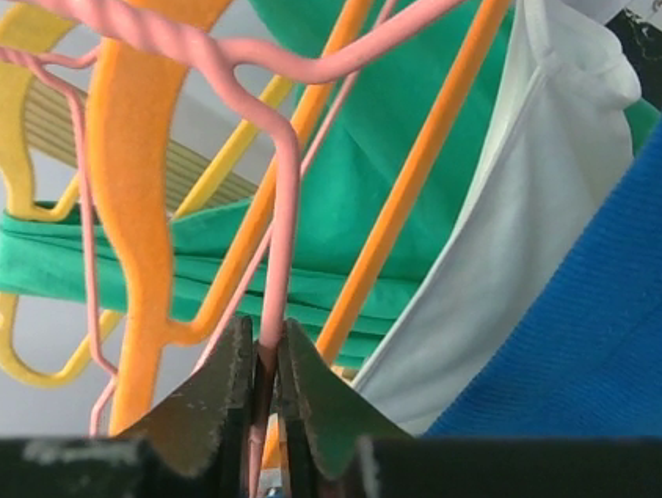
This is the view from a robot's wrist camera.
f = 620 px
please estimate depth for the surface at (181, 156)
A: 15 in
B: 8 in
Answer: A
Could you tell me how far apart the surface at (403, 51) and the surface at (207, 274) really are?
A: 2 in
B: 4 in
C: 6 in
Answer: C
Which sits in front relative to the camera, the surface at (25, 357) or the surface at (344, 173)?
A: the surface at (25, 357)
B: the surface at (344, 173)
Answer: B
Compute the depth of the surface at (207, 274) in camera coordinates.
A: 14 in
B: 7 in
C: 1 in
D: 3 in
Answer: A
